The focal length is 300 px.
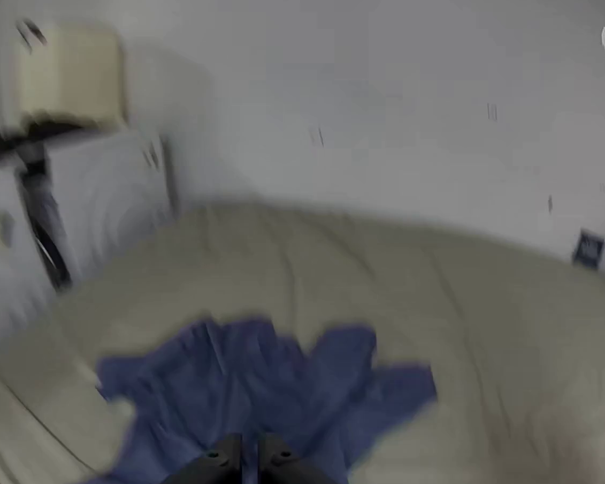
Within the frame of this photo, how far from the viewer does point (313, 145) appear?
1142 millimetres

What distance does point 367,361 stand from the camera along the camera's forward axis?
1.364ft

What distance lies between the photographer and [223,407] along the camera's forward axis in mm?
329

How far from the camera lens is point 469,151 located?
1.029m

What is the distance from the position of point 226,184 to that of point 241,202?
0.741 feet

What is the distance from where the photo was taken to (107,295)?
1.731 ft

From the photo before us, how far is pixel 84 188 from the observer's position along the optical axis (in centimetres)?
74.1

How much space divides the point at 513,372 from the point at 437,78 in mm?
969

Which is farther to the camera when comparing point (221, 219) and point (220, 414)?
point (221, 219)

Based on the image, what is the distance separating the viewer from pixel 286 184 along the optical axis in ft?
4.007

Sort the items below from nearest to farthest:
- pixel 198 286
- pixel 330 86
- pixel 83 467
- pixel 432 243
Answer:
pixel 83 467
pixel 198 286
pixel 432 243
pixel 330 86

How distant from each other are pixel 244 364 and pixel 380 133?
0.965 meters

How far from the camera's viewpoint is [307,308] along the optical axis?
1.753ft

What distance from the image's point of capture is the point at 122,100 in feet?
3.861

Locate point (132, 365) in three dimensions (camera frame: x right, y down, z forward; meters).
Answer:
(-0.249, 0.177, 0.372)

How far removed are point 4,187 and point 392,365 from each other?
88.6cm

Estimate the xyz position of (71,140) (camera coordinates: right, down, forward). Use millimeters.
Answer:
(-624, -326, 670)

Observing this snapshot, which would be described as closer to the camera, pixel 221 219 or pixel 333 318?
pixel 333 318

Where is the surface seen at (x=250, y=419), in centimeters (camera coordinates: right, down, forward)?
(-5.9, 21.4, 32.0)

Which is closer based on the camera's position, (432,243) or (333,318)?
(333,318)

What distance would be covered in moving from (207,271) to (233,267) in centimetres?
5.7

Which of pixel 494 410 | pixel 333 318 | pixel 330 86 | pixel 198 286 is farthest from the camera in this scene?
pixel 330 86

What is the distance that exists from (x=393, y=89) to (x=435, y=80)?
0.528ft
